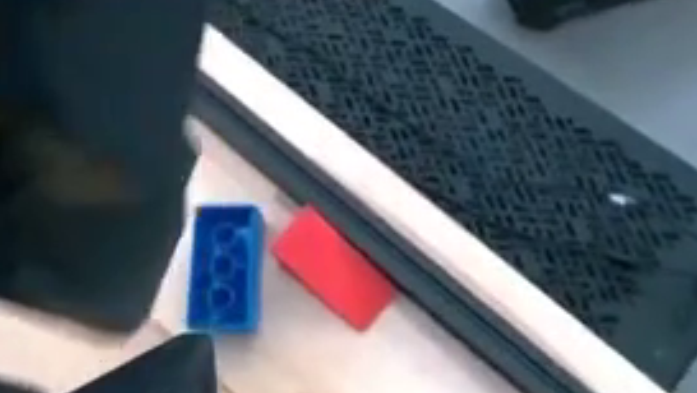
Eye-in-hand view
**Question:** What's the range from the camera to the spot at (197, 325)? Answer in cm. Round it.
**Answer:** approx. 41 cm

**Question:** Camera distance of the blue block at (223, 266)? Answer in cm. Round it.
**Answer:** approx. 42 cm

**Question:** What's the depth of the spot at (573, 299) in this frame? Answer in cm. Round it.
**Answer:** approx. 68 cm

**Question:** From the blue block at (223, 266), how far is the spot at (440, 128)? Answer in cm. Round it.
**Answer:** approx. 37 cm

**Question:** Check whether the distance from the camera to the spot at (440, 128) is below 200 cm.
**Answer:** yes

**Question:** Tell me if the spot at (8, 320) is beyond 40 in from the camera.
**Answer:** no

